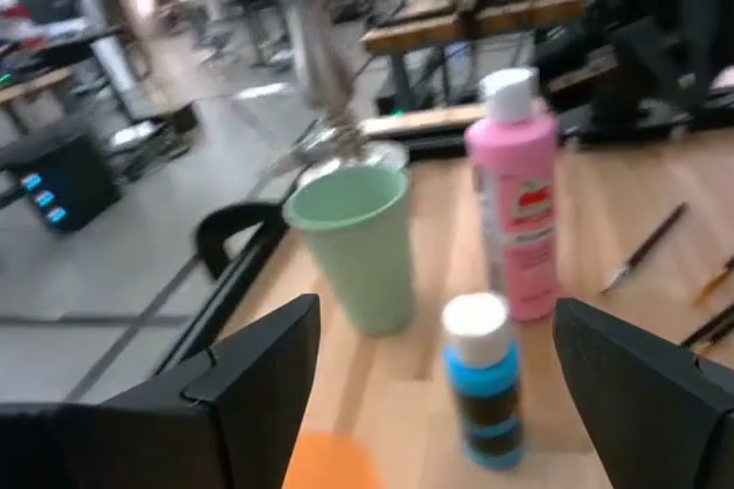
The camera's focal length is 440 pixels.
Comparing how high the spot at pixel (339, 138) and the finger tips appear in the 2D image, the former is higher.
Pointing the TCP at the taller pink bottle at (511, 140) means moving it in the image up.
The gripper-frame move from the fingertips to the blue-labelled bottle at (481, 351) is 2.3 cm to the right, 4.7 cm down and 6.0 cm forward.
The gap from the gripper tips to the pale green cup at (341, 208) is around 23.0 cm.
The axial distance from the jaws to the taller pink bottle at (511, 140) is 14.6 cm.
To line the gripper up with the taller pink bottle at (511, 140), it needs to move 4.9 cm to the right.
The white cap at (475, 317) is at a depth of 18.5 cm.
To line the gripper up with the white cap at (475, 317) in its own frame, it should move 2.1 cm to the right and 3.5 cm down.
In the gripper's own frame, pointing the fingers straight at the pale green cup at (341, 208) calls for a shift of 5.5 cm to the left and 2.8 cm down.
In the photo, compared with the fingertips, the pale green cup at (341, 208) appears higher.
